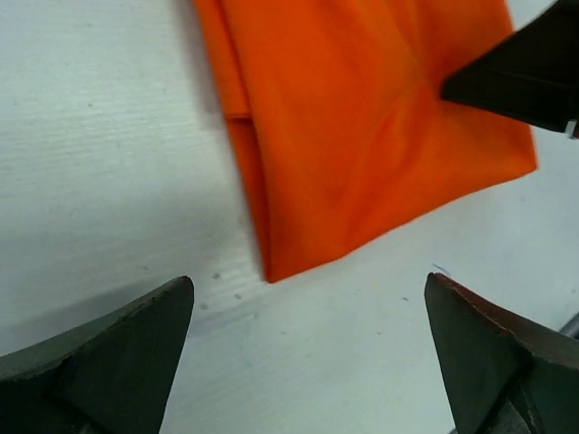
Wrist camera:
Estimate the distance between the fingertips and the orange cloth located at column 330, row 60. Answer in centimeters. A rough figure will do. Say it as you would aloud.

twelve centimetres

